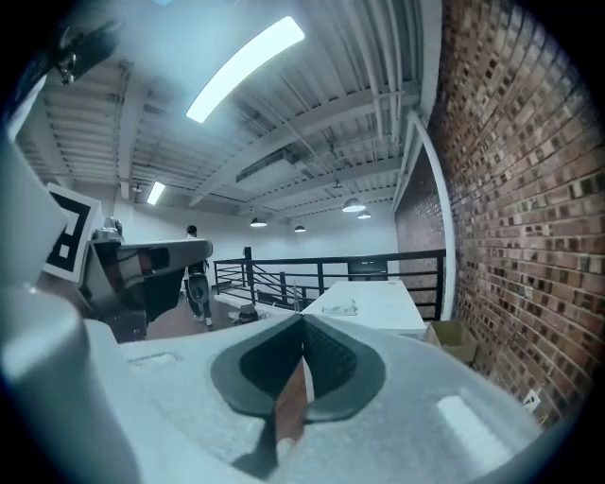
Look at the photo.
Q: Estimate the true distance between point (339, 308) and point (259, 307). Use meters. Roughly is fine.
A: 2.12
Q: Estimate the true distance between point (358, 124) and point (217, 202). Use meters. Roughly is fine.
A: 4.84
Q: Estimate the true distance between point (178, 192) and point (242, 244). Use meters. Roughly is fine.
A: 2.91
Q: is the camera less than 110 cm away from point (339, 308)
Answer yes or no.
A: Yes.
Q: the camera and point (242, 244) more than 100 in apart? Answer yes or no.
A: Yes.
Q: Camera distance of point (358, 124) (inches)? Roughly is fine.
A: 73
